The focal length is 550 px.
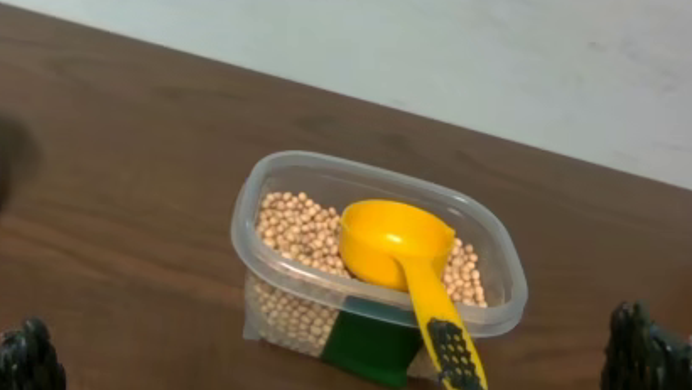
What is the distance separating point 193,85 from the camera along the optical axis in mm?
534

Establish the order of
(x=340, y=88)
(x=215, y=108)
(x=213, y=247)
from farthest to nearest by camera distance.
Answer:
1. (x=340, y=88)
2. (x=215, y=108)
3. (x=213, y=247)

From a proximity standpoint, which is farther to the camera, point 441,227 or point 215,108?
point 215,108

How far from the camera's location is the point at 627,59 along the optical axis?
611 mm

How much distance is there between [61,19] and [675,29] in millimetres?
660

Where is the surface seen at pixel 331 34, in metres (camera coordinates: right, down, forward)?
(-0.016, -0.173, 0.586)

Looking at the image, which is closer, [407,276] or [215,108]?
[407,276]

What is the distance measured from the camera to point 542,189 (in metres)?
0.58

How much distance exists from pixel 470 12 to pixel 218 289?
40.9 centimetres

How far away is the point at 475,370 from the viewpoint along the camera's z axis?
0.23 meters

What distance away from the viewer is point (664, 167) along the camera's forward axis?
0.69m

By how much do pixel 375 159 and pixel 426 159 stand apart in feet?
0.21

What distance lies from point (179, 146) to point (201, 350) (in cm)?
20.3

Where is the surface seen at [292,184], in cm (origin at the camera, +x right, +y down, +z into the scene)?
(-3.3, -0.6, 33.5)

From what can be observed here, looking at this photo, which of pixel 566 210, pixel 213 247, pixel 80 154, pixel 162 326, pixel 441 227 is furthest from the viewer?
pixel 566 210

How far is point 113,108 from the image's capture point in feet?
1.51

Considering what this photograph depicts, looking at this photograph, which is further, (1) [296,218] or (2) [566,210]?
(2) [566,210]

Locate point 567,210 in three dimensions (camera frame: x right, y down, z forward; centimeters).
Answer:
(22.3, 1.5, 56.3)

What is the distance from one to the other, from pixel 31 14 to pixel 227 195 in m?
0.36

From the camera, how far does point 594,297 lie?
17.58 inches

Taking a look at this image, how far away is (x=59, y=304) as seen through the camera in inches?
11.26

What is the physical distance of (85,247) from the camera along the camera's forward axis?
324 mm

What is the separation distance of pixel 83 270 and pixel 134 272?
28mm
